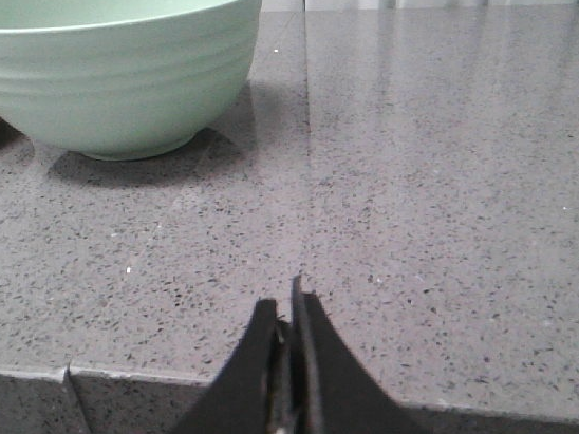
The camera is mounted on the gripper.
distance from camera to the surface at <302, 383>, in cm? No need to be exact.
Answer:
9 centimeters
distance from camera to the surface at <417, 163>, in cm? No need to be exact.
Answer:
32 centimeters
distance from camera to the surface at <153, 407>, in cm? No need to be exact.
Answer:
20 centimeters
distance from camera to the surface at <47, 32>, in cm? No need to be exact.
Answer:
24 centimeters
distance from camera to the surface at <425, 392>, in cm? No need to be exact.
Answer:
18 centimeters
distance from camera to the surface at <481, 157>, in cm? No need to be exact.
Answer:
33 centimeters
